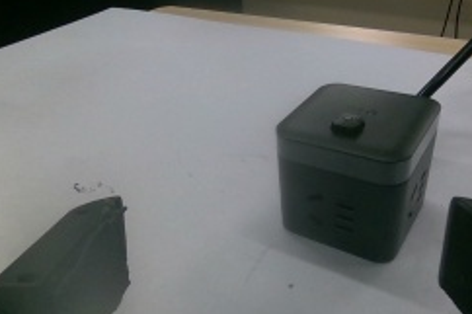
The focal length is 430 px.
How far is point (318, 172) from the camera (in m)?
0.181
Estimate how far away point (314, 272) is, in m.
0.194
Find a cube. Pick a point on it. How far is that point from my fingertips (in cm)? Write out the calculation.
Where the fingertips would meet: pixel (278, 217), depth ~ 11.2 cm
Cube: pixel (357, 168), depth ~ 16.9 cm
Ahead = object depth - fingertip depth = 16.9 - 11.2 = 5.7 cm
Right of the fingertips ~ 3.6 cm
Down from the fingertips ~ -1.6 cm
Straight-line distance = sqrt(ahead**2 + right**2 + down**2) = sqrt(5.7**2 + 3.6**2 + (-1.6)**2) = 6.9 cm
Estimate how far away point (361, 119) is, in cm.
17.8
